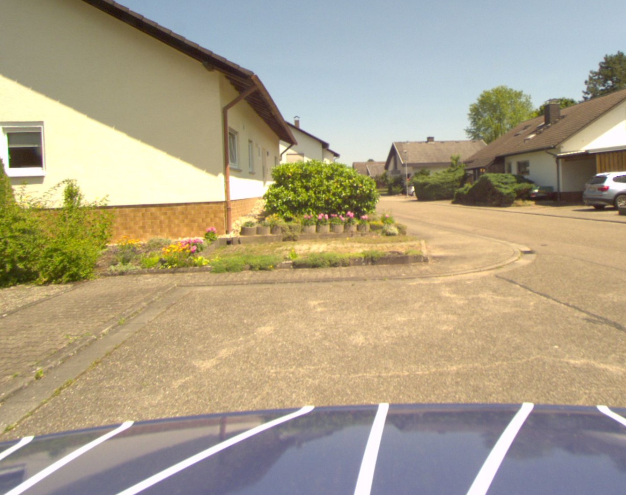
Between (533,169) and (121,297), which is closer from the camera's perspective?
(121,297)

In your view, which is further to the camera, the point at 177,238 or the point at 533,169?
the point at 533,169

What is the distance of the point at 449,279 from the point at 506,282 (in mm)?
1010

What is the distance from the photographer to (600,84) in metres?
46.8

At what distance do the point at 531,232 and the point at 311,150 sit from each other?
38.1m

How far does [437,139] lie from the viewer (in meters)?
55.0

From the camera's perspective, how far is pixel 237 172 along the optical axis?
43.5ft

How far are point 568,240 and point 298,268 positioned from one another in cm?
814

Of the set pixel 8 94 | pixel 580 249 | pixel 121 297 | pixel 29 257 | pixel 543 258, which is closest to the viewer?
pixel 121 297

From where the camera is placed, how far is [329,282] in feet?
25.4

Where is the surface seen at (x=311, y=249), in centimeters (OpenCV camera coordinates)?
(6, 2, 1088)

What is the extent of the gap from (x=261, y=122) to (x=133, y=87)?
23.4 ft

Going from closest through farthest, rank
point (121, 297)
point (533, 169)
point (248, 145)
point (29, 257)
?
point (121, 297)
point (29, 257)
point (248, 145)
point (533, 169)

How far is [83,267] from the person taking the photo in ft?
26.2

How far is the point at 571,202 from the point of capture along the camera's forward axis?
74.3 ft

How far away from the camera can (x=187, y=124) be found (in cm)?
1090

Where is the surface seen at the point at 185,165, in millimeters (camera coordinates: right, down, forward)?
(-3036, -2069, 11047)

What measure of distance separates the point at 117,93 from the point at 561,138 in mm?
22691

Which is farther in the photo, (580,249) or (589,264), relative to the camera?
(580,249)

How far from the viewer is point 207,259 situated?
9.74 meters

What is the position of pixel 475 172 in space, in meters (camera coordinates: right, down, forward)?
(13.72, -6.16, 33.39)

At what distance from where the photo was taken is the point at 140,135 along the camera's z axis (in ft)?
37.3

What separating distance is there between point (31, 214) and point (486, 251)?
10.1 m
